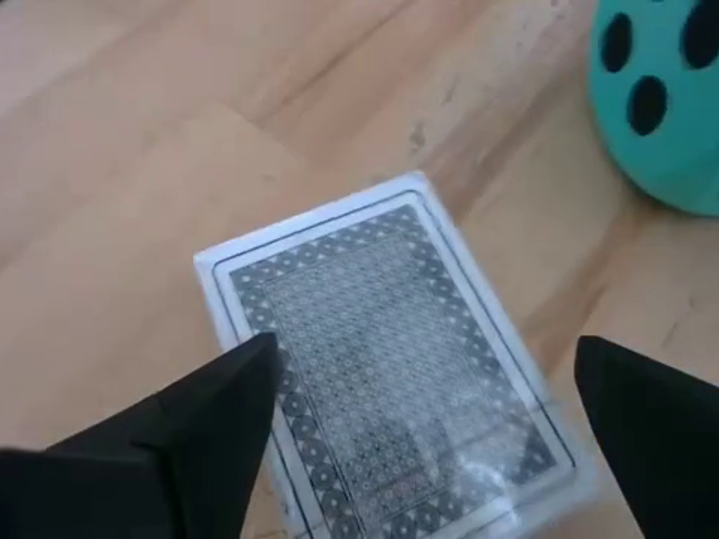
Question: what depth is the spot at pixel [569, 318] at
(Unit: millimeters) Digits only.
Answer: 137

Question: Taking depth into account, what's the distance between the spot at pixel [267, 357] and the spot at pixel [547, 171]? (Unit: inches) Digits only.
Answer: 4.4

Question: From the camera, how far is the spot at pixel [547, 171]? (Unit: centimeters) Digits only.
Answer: 15.8

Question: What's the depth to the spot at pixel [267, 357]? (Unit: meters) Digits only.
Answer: 0.098

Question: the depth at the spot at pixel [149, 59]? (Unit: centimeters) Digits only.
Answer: 17.0

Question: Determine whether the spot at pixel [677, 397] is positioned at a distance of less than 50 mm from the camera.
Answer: no

